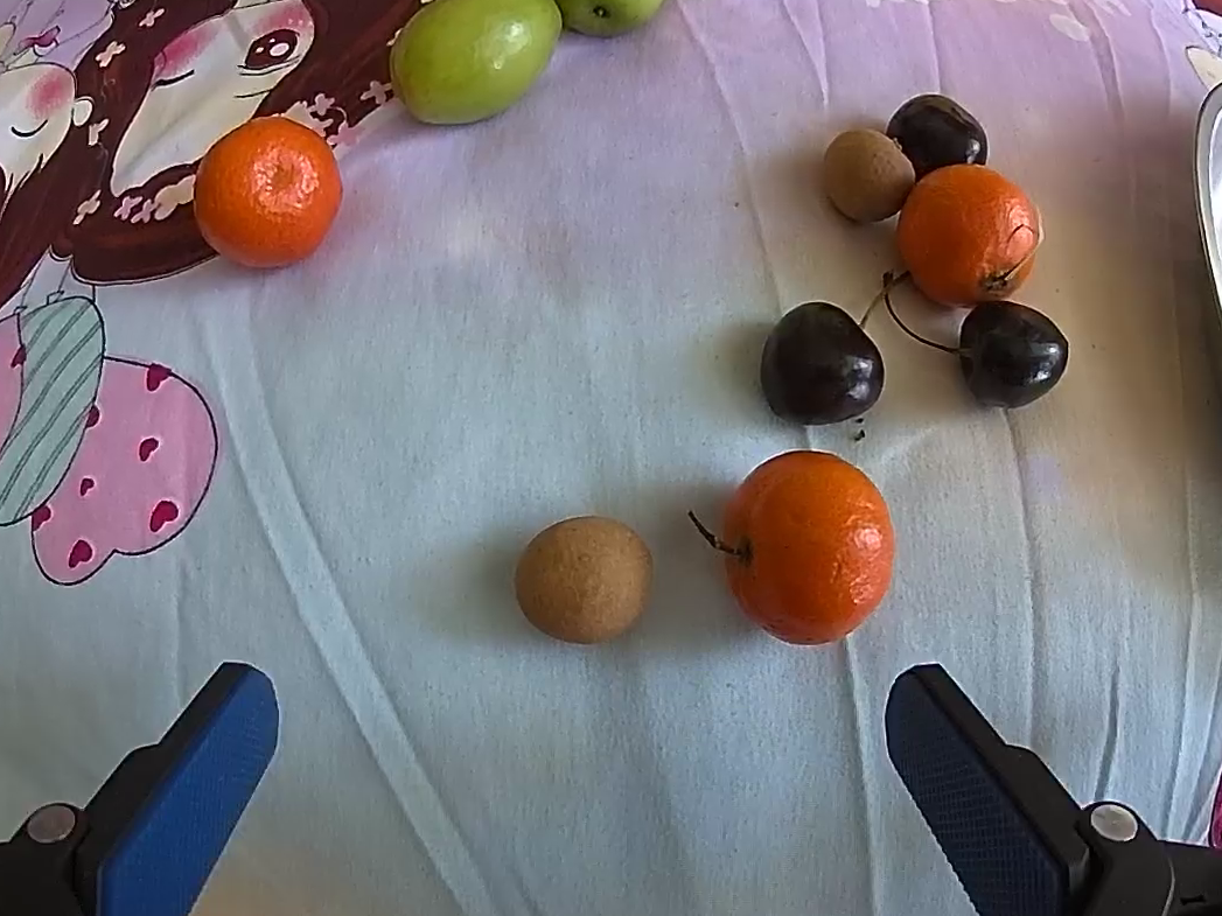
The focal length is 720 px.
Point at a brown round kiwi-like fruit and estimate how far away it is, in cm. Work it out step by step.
Position in the image: (585, 571)
Edges: (517, 568), (648, 590)
Size in pixels = sqrt((648 - 517)**2 + (590 - 568)**2) = 133 px
Actual size ~ 2.6 cm
Depth = focal length * actual size / size in pixels = 720 * 2.6 / 133 = 14.1 cm
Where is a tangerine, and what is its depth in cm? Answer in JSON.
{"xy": [267, 187], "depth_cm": 15.8}
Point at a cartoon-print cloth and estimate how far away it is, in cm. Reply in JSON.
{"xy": [41, 460], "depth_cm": 16.7}
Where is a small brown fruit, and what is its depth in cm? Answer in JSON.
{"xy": [864, 166], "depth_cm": 16.3}
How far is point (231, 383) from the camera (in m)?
0.172
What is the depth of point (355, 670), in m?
0.149
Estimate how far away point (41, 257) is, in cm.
19.3
